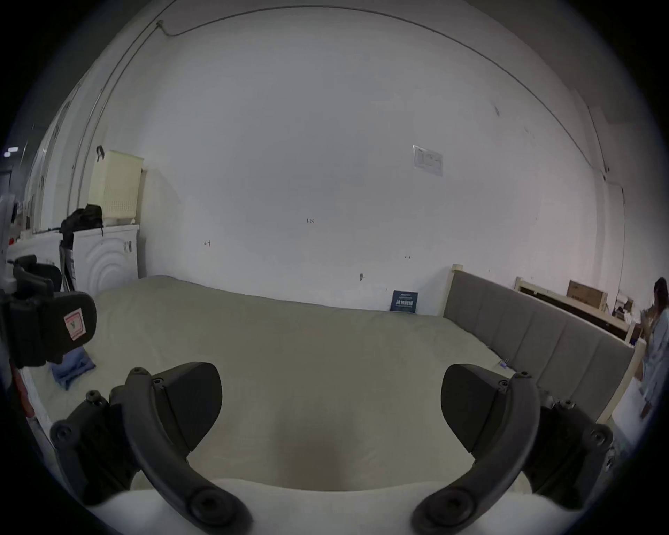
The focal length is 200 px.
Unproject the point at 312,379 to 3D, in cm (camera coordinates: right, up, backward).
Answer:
(-6.4, -31.6, -50.1)

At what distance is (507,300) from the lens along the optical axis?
641mm

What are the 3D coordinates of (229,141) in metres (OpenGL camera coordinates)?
(-0.646, 0.782, -0.948)

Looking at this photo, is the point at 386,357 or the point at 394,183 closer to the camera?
the point at 386,357

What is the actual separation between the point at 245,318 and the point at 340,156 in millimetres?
987

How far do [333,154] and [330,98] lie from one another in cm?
41.8

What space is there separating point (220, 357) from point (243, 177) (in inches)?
38.08

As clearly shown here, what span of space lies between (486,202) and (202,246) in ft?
6.436

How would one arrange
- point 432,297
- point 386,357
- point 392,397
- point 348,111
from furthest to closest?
point 432,297, point 348,111, point 386,357, point 392,397

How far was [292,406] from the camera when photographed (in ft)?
1.292

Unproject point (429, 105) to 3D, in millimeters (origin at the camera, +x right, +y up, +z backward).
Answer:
(662, 1135, -967)

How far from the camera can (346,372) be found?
0.553m

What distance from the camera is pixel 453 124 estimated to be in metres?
0.999

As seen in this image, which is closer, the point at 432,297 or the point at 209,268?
the point at 209,268

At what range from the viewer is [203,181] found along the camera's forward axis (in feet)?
3.229

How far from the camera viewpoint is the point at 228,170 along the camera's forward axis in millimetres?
987

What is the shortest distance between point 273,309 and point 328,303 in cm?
35.1

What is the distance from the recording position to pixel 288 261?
3.653 ft

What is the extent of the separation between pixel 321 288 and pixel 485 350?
920 millimetres

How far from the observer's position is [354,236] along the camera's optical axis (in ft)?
3.649

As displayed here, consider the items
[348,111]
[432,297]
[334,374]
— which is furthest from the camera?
[432,297]

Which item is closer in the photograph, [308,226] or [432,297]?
[308,226]

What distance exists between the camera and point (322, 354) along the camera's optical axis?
634 millimetres
